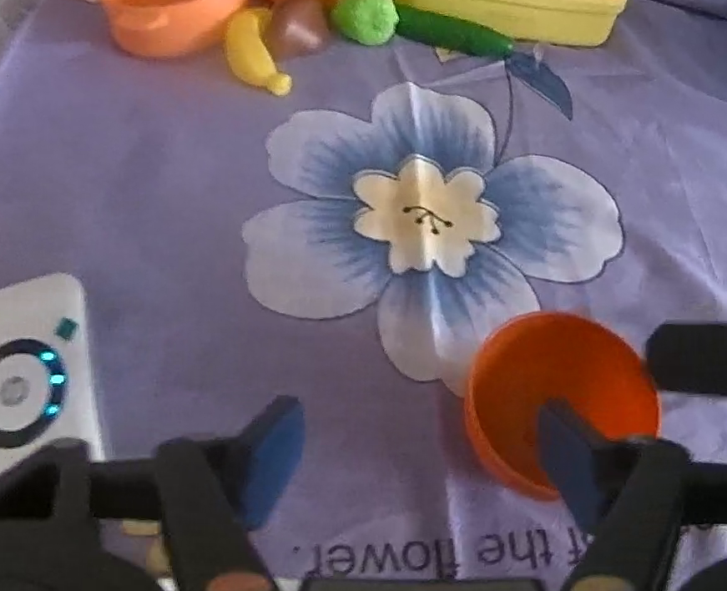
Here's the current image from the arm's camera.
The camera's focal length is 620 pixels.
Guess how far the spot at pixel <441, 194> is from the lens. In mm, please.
277

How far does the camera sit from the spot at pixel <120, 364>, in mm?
222

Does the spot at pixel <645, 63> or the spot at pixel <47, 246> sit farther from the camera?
spot at pixel <645, 63>

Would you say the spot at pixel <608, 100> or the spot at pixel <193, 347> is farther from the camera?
spot at pixel <608, 100>

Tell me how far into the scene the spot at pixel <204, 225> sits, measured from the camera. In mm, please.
260

